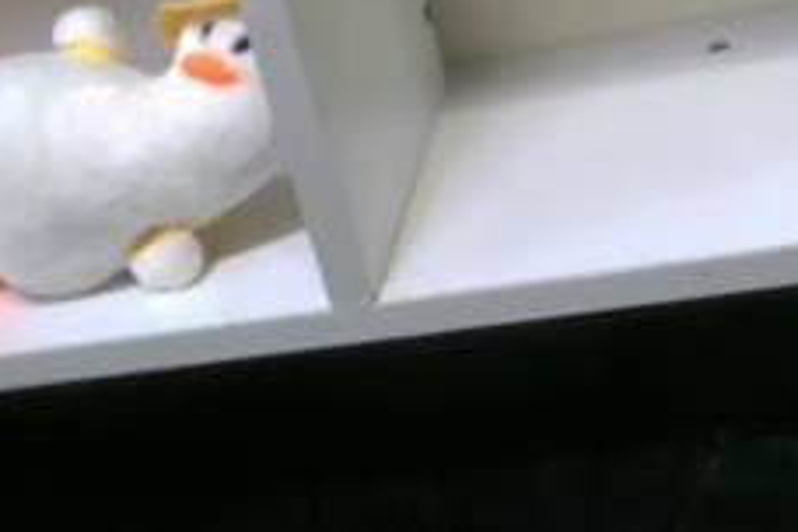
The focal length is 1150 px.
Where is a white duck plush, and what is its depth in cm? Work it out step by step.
Pixel: (99, 155)
Edges: (19, 57), (60, 295)
Size in pixels = √((60 − 19)² + (295 − 57)²) = 242 px
Actual size ≈ 7.4 cm
Depth = focal length × actual size ÷ size in pixels = 1150 × 7.4 ÷ 242 = 35.2 cm
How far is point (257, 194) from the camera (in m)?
0.38
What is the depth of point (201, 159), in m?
0.34
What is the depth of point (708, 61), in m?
0.43
